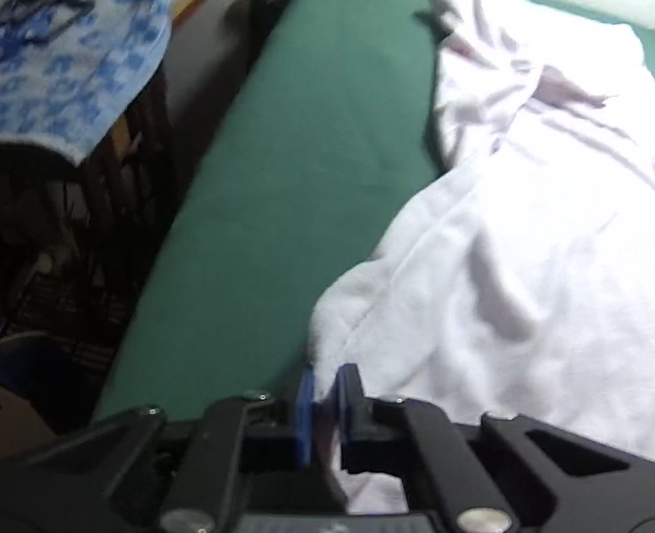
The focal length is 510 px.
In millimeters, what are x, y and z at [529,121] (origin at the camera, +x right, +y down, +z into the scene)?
(166, -118, 383)

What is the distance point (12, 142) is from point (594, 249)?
0.452 m

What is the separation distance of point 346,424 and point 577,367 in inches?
6.97

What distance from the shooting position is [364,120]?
0.371 meters

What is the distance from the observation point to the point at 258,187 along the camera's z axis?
1.036 ft

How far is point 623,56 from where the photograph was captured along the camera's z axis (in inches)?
18.53

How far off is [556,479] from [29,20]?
68.2 cm

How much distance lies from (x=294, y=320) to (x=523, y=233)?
15.1 centimetres

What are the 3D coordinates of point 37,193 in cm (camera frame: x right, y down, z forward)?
(-68.5, -16.6, 104.9)

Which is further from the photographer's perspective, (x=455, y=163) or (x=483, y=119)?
(x=483, y=119)

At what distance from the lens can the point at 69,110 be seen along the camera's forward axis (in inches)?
15.11

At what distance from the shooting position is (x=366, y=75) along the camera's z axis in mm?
418

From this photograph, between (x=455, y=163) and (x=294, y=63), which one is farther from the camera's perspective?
(x=294, y=63)

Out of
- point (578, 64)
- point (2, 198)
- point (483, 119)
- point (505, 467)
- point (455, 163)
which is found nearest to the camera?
point (505, 467)

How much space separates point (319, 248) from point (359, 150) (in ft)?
0.314

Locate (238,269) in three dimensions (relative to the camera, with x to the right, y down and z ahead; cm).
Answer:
(-4.8, 0.2, 27.3)

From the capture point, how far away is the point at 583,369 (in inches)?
9.31

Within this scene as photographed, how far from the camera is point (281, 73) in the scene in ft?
1.345

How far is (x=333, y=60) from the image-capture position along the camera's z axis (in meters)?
0.430

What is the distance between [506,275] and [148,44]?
1.331 feet

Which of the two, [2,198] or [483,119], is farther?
[2,198]

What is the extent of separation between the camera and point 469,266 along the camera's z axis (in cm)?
26.4

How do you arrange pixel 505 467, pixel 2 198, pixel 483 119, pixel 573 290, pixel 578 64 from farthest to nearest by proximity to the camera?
pixel 2 198 > pixel 578 64 > pixel 483 119 > pixel 573 290 > pixel 505 467
